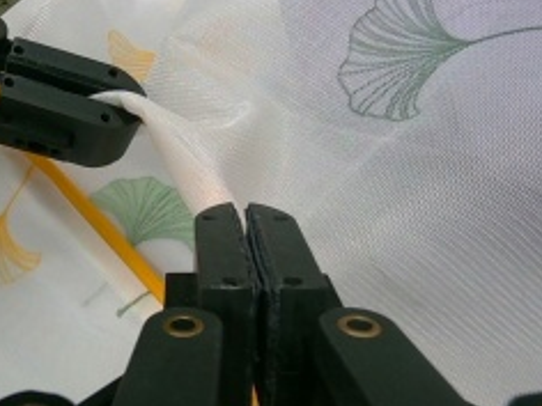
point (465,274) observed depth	17.7 cm
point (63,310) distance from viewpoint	17.2 cm
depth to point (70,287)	17.8 cm
